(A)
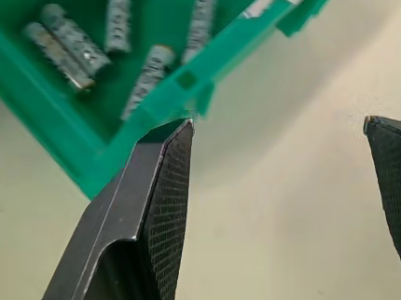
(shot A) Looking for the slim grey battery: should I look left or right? Left
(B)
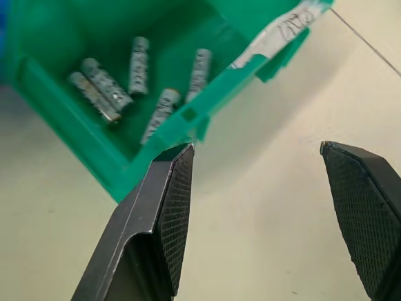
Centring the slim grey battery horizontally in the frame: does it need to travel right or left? Right
